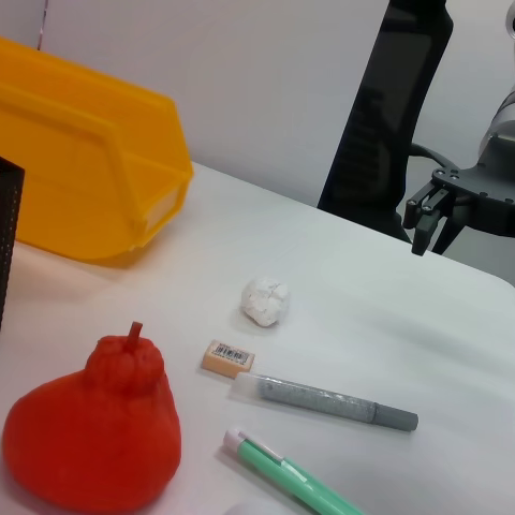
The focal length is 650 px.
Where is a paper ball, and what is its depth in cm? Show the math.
Location: (263, 302)
Endpoints: (243, 290), (286, 312)
Size in the image = √((286 − 243)² + (312 − 290)²) = 48 px
Actual size ≈ 3.9 cm
Distance from the camera = focal length × actual size ÷ size in the image = 650 × 3.9 ÷ 48 = 52.8 cm
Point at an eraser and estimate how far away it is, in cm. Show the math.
Location: (227, 357)
Endpoints: (204, 353), (250, 368)
Size in the image = √((250 − 204)² + (368 − 353)²) = 48 px
Actual size ≈ 3.3 cm
Distance from the camera = focal length × actual size ÷ size in the image = 650 × 3.3 ÷ 48 = 44.7 cm
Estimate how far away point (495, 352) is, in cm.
63.1
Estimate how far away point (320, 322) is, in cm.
56.4
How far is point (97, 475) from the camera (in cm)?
29.3
